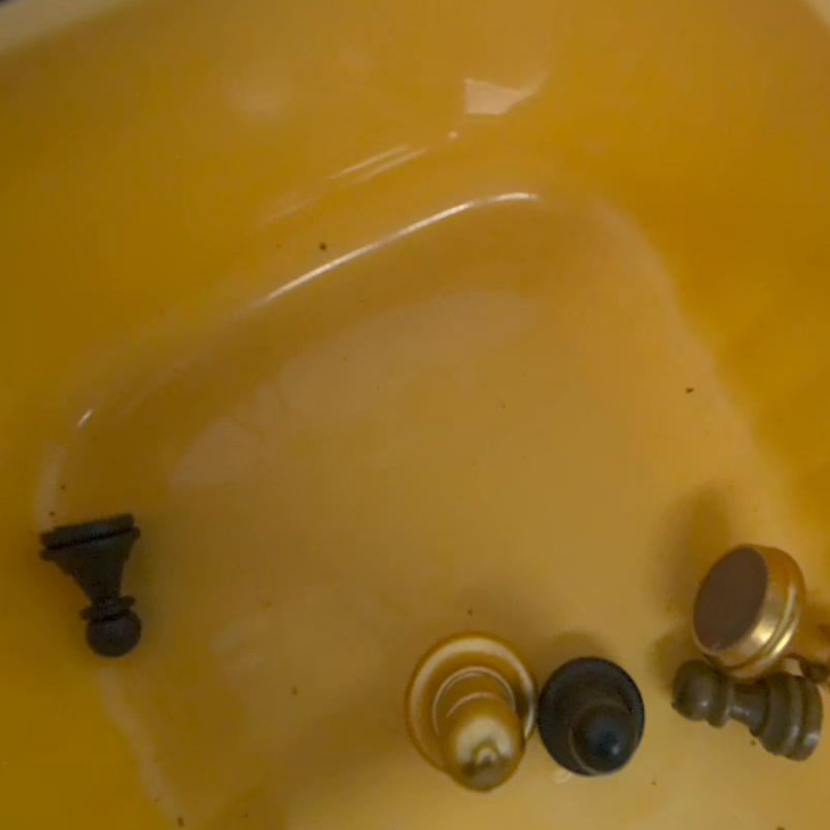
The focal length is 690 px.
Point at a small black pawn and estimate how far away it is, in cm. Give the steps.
Position in the image: (85, 546)
Endpoints: (86, 523), (111, 657)
Size in the image = sqrt((111 - 86)**2 + (657 - 523)**2) = 136 px
True size ~ 2.2 cm
Distance = focal length * true size / size in the image = 690 * 2.2 / 136 = 11.2 cm
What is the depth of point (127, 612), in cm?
12.2
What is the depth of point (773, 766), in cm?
14.4
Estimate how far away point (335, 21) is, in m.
0.096
